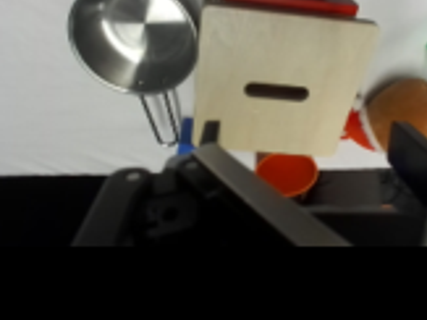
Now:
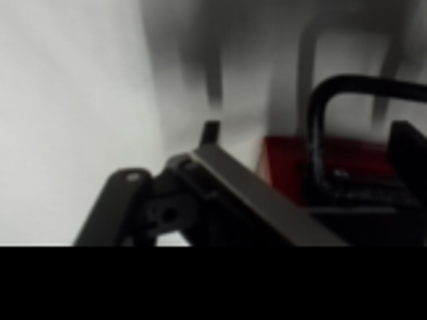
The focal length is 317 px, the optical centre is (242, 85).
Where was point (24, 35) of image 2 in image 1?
out of view
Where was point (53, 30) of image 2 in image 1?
out of view
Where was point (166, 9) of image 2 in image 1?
out of view
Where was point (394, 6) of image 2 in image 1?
out of view
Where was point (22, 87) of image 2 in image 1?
out of view
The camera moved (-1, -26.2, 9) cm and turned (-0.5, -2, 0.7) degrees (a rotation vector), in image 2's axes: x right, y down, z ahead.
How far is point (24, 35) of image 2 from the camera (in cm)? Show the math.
Same point in image 1: out of view, so can't triangulate
Depth by eye ≈ 15.4 cm
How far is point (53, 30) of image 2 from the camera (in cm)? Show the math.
Same point in image 1: out of view, so can't triangulate
Depth by eye ≈ 15.3 cm
